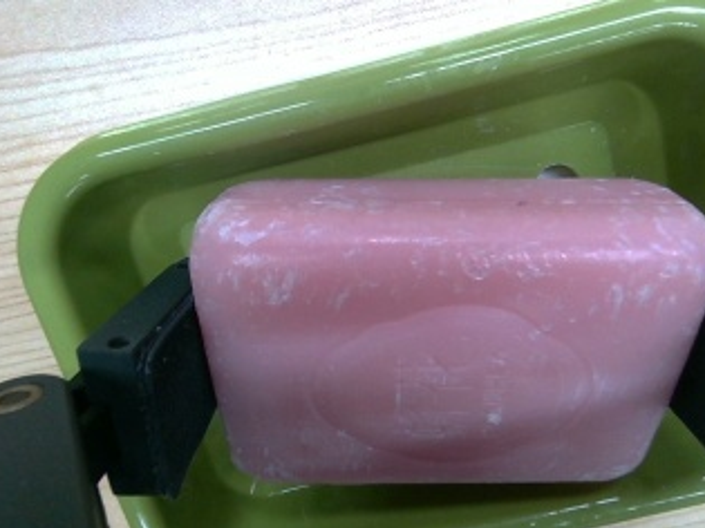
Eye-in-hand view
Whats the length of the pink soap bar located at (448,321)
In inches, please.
2.9
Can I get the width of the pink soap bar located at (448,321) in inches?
2.0
